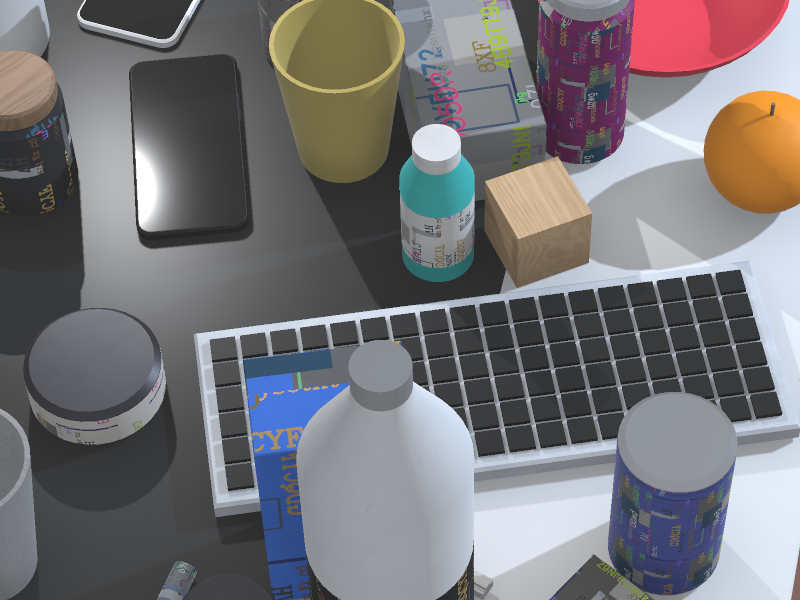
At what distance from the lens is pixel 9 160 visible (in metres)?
1.512

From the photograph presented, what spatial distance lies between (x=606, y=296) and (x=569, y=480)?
0.130m

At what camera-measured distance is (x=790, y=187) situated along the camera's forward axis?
1505 millimetres

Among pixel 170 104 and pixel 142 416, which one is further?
pixel 170 104

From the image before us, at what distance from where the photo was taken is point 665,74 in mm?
1577

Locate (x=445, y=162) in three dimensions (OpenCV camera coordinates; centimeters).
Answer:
(2.8, -8.4, 144.2)

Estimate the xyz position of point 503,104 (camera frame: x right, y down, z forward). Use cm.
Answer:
(6.7, -12.6, 152.3)

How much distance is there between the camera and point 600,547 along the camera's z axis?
1.404 meters

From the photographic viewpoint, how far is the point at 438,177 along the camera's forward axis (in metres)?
1.452

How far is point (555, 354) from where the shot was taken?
1467 millimetres

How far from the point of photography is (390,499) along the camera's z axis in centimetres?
113.5

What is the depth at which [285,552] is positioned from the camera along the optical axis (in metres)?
1.329

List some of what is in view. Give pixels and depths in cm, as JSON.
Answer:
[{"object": "keyboard", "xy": [532, 368], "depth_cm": 146.1}, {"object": "cup", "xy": [337, 60], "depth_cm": 157.2}]

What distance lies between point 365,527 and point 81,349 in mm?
369

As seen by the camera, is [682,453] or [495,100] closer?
[682,453]

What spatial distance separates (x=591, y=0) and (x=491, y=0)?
0.134m

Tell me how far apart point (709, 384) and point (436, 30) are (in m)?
0.305
